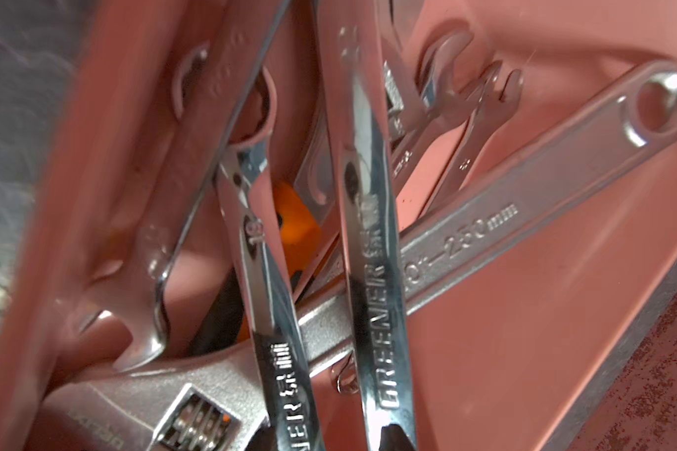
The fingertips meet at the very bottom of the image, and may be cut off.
Question: Camera view: the wrench @ (106, 419) left or right of the gripper? Reply in plain English.
Answer: Aligning the TCP with the wrench @ (106, 419) requires a shift to the left.

Question: Still short of the wrench @ (106, 419) after the jaws advance 0.8 inches straight ahead? Reply YES or NO.
Answer: NO

